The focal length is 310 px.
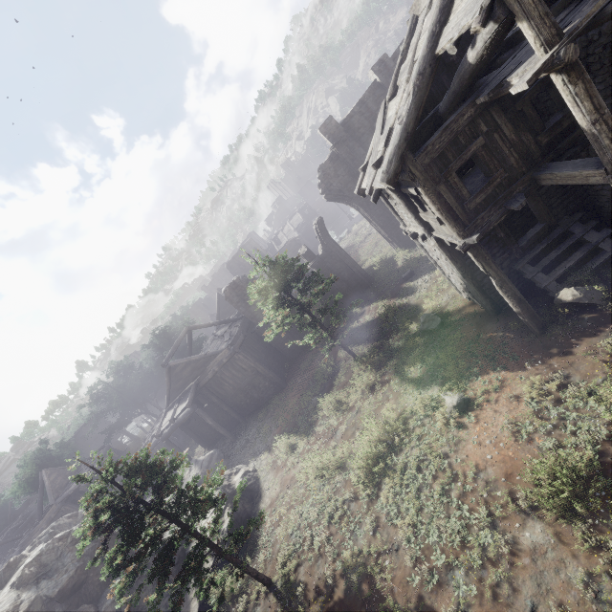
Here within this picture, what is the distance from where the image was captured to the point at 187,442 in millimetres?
32000

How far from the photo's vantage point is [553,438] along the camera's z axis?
788cm

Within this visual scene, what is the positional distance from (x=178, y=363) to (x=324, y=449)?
14586mm

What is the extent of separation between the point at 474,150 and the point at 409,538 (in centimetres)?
1112

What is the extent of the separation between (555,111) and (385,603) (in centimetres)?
1508

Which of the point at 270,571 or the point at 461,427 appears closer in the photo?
the point at 461,427

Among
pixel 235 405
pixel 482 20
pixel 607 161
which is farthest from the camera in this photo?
pixel 235 405

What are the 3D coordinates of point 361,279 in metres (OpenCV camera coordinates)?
(4.72, -2.22, 25.84)

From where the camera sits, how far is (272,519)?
13.9 m

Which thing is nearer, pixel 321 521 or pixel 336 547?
pixel 336 547

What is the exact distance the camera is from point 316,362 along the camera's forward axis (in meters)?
22.8

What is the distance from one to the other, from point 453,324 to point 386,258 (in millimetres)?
13912

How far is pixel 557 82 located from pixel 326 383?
16.6 meters

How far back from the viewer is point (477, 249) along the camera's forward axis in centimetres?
944

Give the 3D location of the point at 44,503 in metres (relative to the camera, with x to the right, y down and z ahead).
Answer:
(-35.90, 27.10, 42.00)

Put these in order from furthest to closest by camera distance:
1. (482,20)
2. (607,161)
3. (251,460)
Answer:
(251,460), (607,161), (482,20)

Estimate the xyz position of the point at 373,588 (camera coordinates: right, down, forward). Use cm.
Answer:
(189, 793, 859)

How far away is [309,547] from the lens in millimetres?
11109

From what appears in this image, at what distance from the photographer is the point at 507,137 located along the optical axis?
27.6 feet

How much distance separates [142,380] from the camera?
4650cm

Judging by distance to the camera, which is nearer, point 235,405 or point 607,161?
point 607,161

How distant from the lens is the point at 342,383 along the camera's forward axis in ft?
58.4

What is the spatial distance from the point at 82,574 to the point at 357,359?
16.0m
